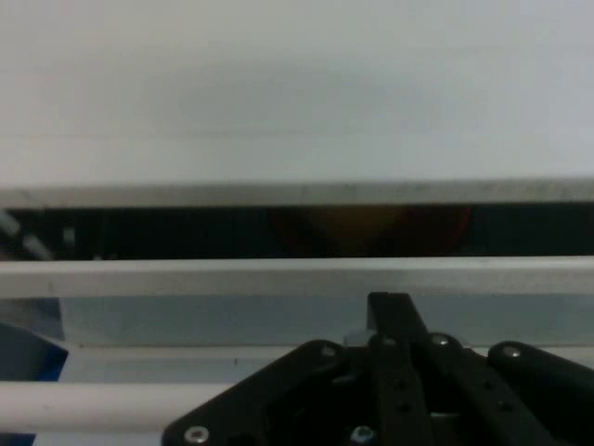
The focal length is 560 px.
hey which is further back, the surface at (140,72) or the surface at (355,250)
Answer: surface at (355,250)
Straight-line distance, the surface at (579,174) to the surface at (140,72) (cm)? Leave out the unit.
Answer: 15.8
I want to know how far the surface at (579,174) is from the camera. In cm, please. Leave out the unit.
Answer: 18.4
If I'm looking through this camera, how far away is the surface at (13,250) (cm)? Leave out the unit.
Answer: 30.9
